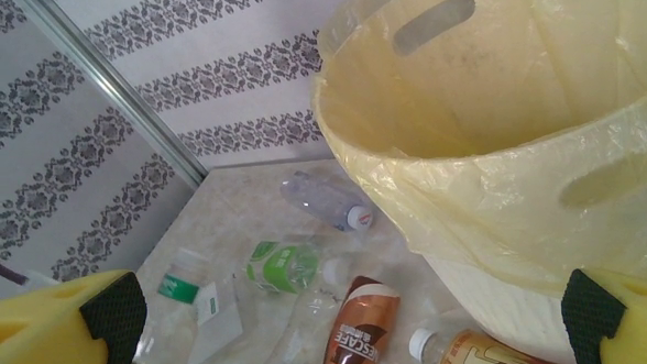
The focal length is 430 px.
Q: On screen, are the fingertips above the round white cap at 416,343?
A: Yes.
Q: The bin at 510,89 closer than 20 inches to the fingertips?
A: Yes.
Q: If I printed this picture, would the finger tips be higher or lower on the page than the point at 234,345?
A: Higher.
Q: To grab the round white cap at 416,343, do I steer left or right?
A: Right.
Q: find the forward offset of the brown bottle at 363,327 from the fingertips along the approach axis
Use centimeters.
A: Roughly 23.9 centimeters.
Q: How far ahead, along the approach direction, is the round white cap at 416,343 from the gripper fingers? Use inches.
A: Roughly 8.3 inches.
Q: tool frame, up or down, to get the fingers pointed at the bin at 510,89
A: Down.
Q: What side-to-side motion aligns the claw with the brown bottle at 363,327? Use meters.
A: 0.012 meters to the right.
